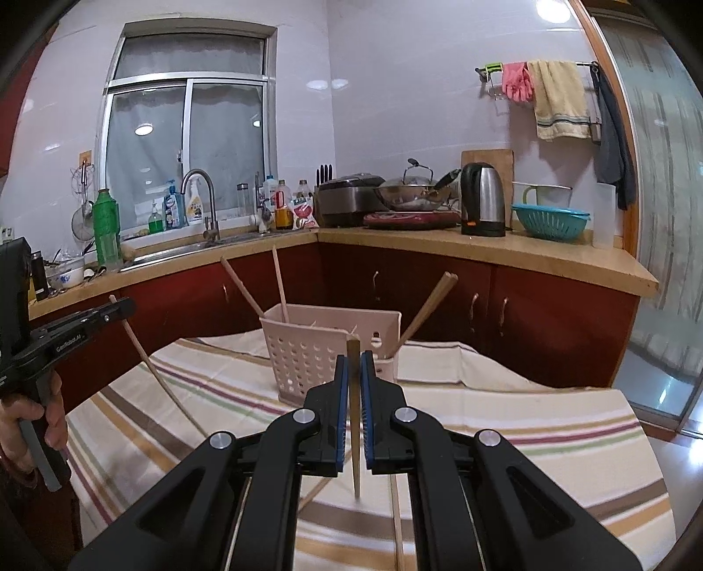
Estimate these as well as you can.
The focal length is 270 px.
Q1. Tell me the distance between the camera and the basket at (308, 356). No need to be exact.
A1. 337 millimetres

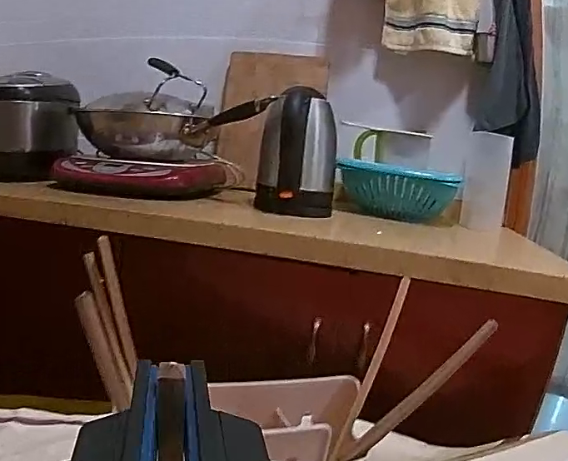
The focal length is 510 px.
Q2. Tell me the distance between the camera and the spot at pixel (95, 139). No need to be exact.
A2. 976 millimetres

